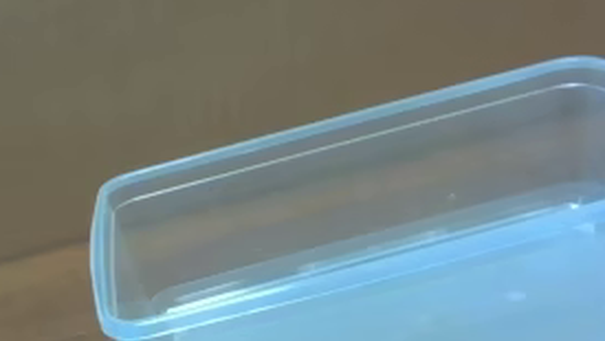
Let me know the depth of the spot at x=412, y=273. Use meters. Depth: 0.297 meters.
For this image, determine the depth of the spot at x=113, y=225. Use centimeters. The depth is 39.8 centimeters.
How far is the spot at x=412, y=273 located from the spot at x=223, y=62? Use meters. Best guess: 0.342 meters.
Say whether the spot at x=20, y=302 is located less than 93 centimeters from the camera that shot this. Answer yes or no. Yes.
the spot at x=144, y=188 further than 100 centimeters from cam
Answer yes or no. No.
